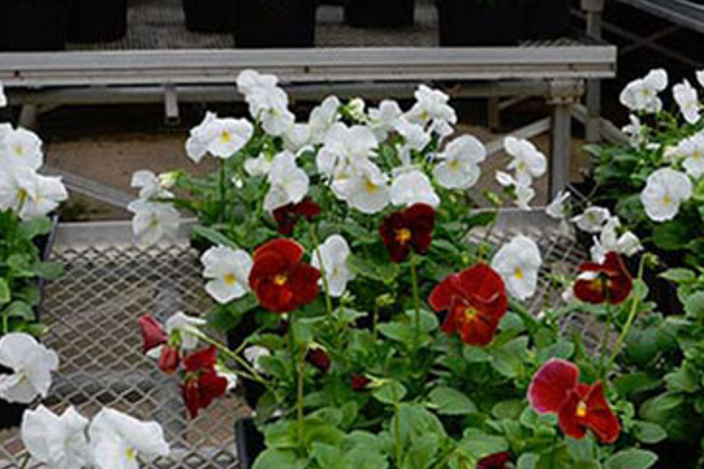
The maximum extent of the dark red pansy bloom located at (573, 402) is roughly 0.06 metres.
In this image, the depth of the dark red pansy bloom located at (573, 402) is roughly 1.23 metres.
